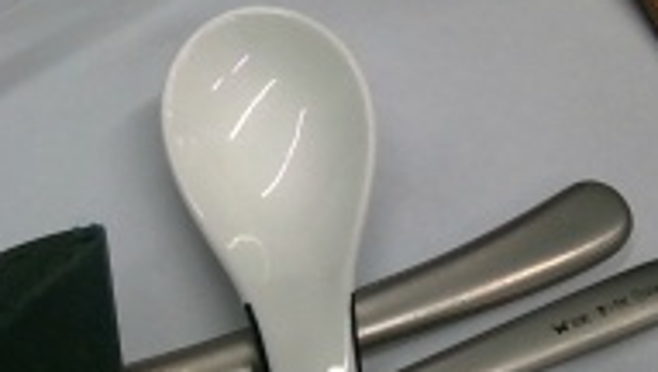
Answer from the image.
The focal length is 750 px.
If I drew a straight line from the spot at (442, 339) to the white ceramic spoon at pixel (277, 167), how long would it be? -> 47 mm.
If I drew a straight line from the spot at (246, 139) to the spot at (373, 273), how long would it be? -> 37 mm.
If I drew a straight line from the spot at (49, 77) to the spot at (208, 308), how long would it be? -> 72 mm.
